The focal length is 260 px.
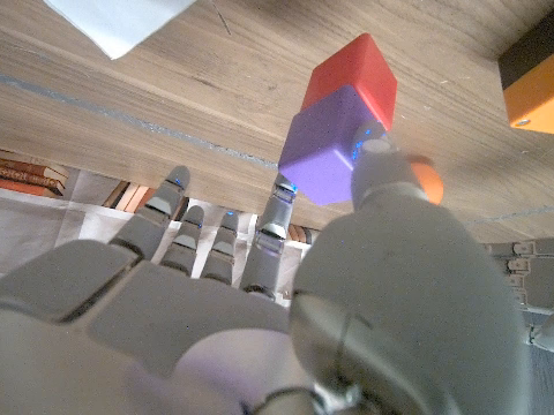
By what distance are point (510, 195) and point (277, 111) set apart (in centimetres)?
44.1

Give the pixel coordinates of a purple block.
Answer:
(328, 157)

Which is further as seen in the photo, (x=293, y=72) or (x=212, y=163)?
(x=212, y=163)

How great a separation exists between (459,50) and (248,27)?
0.594 feet

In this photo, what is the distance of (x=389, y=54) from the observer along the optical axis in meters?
0.249

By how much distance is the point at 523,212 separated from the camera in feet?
1.821

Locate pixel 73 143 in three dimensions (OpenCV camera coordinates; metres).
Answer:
(-0.355, -0.103, 0.415)

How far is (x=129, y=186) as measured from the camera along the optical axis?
1.824 feet

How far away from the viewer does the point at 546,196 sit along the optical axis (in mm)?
488

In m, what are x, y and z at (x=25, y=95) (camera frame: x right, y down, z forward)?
(-0.332, -0.137, 0.310)

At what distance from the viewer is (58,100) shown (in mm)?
318

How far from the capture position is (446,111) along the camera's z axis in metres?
0.312

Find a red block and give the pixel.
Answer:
[351, 76]

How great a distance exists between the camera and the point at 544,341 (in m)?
0.323

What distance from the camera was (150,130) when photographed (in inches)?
14.54

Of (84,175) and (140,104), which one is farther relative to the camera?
(84,175)

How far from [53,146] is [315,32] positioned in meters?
0.482

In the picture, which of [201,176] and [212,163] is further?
[201,176]

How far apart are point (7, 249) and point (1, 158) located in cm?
17.2
